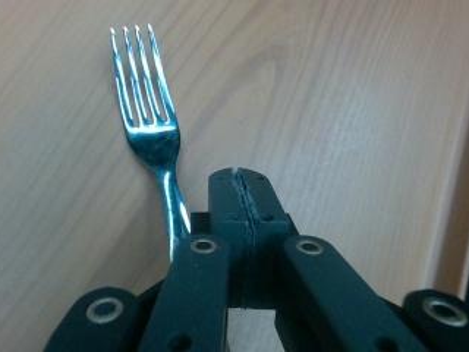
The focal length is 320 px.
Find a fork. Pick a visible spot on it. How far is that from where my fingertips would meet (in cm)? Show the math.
Where the fingertips would meet: pixel (237, 194), depth ~ 11.2 cm
Fork: pixel (150, 128), depth ~ 14.5 cm
Forward = object depth - fingertip depth = 14.5 - 11.2 = 3.3 cm
Right of the fingertips ~ -3.6 cm
Down from the fingertips ~ -2.8 cm
Distance = sqrt(forward**2 + right**2 + down**2) = sqrt(3.3**2 + (-3.6)**2 + (-2.8)**2) = 5.6 cm
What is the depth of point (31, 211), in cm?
12.9
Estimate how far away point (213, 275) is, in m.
0.060
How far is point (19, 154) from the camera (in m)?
0.134
